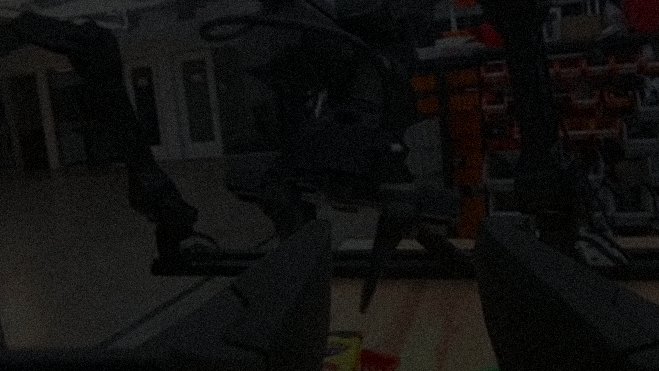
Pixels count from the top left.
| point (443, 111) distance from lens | 8.9 feet |
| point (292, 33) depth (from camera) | 1.2 feet |
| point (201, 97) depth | 17.1 feet |
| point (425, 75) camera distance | 9.0 feet |
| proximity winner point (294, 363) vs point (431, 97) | point (294, 363) |
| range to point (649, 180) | 6.6 feet |
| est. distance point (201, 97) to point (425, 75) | 10.0 feet |
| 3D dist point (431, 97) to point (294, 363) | 9.1 feet |
